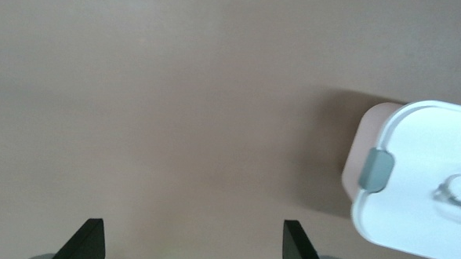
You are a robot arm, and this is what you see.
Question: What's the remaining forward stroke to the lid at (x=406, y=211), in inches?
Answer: Around 11.3 inches

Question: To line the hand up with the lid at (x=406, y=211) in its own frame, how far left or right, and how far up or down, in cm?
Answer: 30.5 centimetres to the right and 10.1 centimetres down

